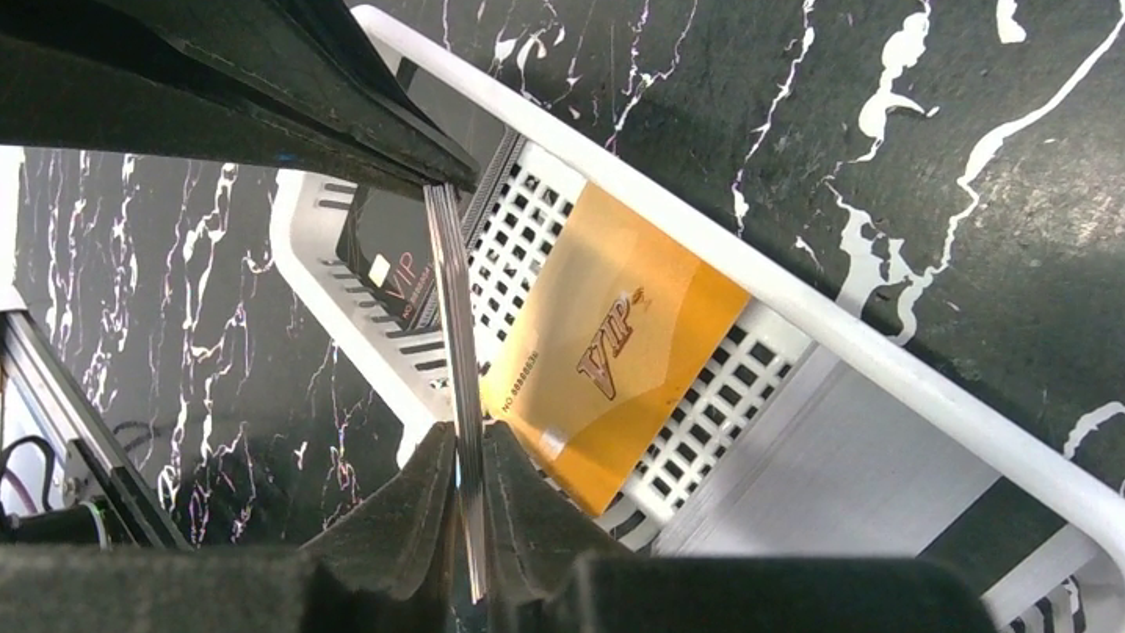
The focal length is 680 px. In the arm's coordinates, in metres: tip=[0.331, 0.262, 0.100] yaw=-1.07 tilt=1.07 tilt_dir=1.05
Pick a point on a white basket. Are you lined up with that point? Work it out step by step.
White basket: pixel (792, 317)
Where the gripper would land if it went straight down: (623, 407)
Gap right in the image ≈ 0.054 m
Gap up in the image ≈ 0.025 m
Image right, in the arm's axes = (cos(yaw), sin(yaw)) = (cos(-1.07), sin(-1.07)) = (0.480, -0.877)
Image up, in the arm's axes = (-sin(yaw), cos(yaw)) = (0.877, 0.480)
Move = gap right × image right + gap up × image up = 0.054 × (0.480, -0.877) + 0.025 × (0.877, 0.480) = (0.048, -0.035) m
New position = tip + move = (0.331, 0.262) + (0.048, -0.035) = (0.379, 0.227) m
Distance to move = √(0.048² + (-0.035)²) = 0.059 m
Lined up (within 0.02 m)? 0.059 ≥ 0.02, so no
